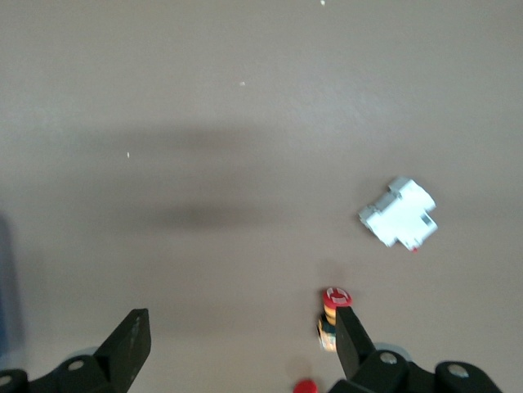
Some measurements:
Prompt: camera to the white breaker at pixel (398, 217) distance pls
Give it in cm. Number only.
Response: 38.0

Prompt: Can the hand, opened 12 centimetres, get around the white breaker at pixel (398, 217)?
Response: yep

